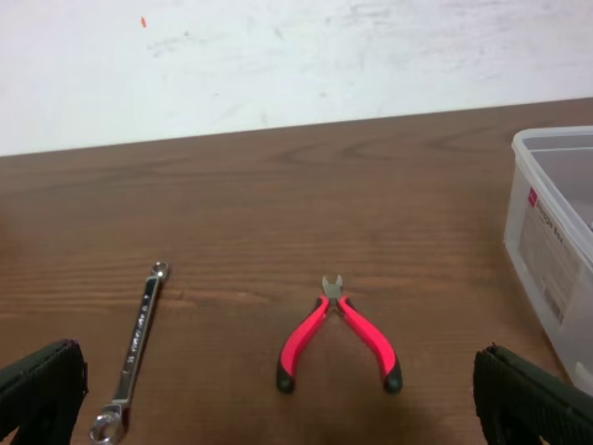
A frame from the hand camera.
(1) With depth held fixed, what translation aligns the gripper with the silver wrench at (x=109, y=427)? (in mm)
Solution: 106 left and 152 down
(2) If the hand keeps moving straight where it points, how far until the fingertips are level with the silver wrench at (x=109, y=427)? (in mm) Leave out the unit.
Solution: 96
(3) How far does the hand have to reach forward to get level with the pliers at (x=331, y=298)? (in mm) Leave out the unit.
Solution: 188
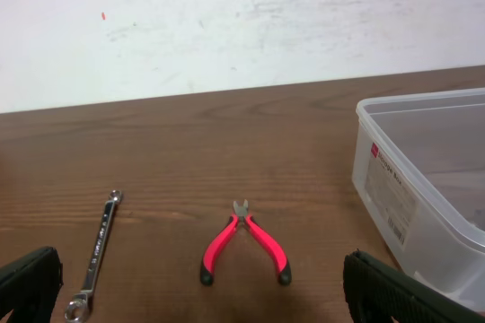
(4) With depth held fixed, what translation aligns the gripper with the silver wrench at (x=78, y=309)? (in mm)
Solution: 108 left and 153 down
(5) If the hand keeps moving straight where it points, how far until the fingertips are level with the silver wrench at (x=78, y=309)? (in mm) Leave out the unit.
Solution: 98
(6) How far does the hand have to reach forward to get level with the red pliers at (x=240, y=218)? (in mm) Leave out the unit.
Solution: 181
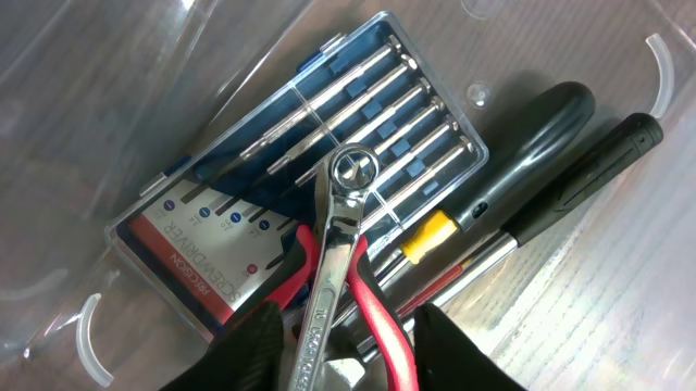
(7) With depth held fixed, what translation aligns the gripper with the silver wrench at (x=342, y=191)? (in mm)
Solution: 2 left and 25 up
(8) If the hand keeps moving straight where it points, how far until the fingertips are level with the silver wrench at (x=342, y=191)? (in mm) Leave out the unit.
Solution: 29
